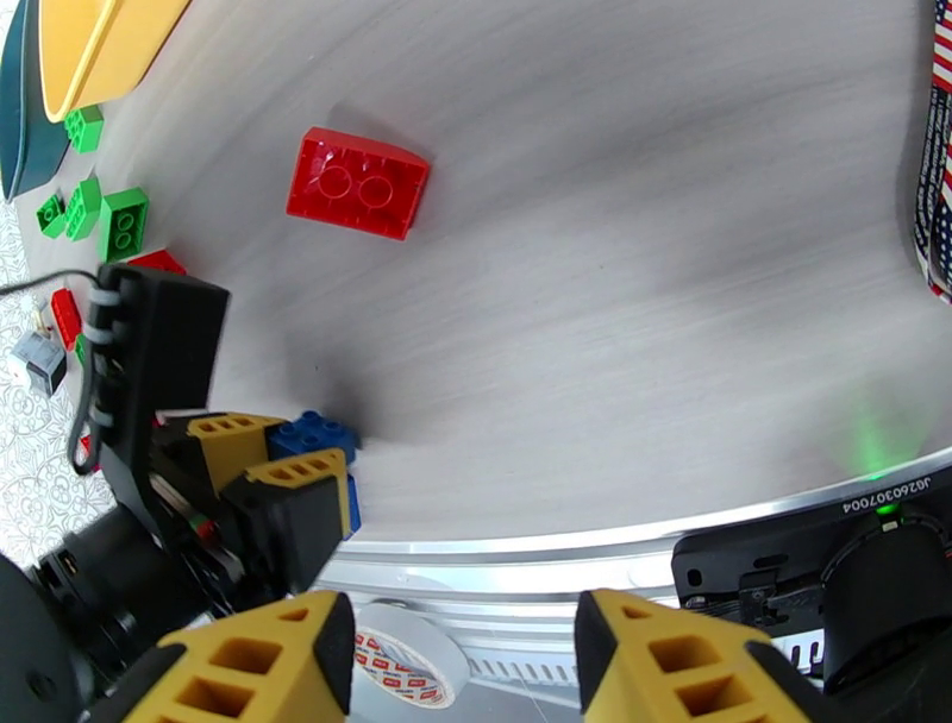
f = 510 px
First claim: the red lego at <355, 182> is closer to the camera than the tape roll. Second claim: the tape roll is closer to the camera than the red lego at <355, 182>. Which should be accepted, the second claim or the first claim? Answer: The first claim.
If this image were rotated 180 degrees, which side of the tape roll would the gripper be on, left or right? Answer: Left.
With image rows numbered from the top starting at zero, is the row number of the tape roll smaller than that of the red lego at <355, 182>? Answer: No.
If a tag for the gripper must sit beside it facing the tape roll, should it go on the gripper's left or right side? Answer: Left.
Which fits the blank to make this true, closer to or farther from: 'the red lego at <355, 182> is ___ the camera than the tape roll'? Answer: Closer to.
